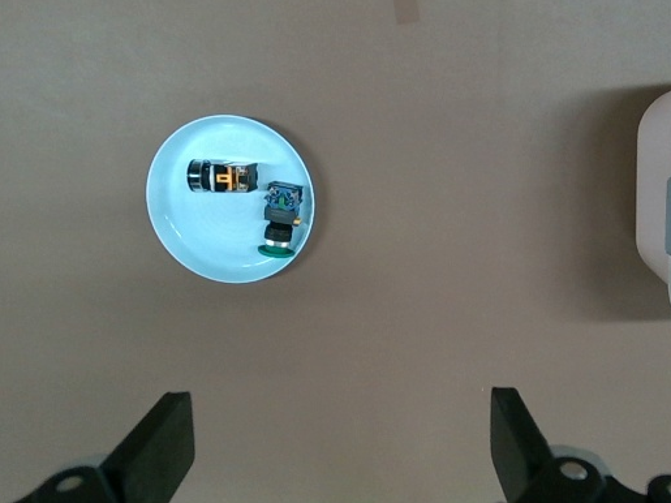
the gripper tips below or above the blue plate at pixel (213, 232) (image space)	Below
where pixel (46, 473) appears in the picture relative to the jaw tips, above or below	Below
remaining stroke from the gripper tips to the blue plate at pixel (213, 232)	40.5 cm
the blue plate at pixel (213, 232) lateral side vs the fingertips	Left
